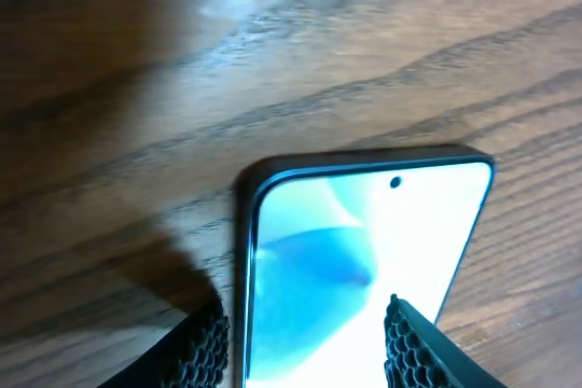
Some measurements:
Q1. Aligning with the phone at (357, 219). Lateral correction? Vertical correction?
A: 2 cm to the right; 3 cm up
B: 2 cm to the right; 3 cm down
A1. A

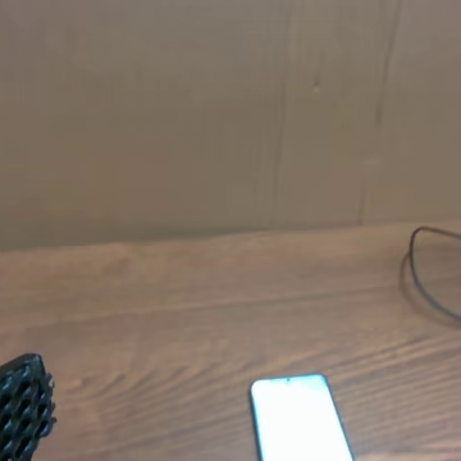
Q2. Aligning with the phone. Lateral correction? Vertical correction?
A: 4 cm to the left; 24 cm up
B: 4 cm to the right; 24 cm up
C: 4 cm to the left; 24 cm down
D: 4 cm to the right; 24 cm down
A2. D

